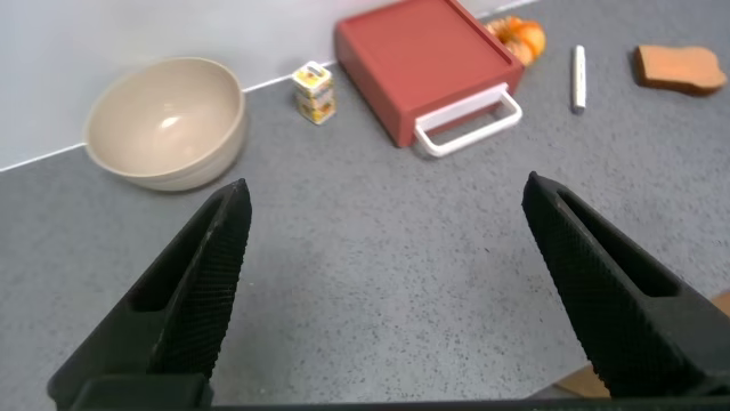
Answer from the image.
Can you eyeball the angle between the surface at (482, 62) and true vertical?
88°.

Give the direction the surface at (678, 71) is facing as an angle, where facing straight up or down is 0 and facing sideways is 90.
2°.

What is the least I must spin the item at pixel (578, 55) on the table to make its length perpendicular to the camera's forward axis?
75°.

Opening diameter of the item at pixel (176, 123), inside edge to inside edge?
18.8 centimetres.

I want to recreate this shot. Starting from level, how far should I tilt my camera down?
61°.

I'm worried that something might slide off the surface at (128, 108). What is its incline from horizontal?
60°.

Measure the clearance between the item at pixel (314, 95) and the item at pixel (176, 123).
7.0 centimetres.

